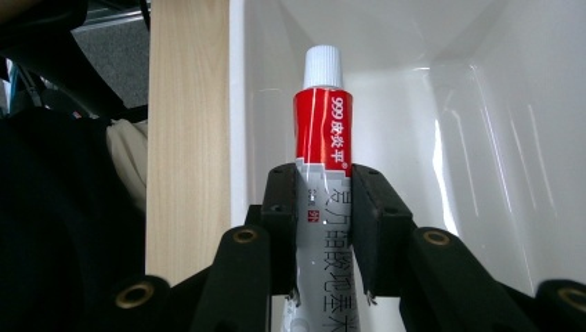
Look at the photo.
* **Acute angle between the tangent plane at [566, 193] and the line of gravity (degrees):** 11
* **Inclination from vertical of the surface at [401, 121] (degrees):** 88
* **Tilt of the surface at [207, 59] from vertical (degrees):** 90
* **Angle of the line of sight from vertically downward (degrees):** 15
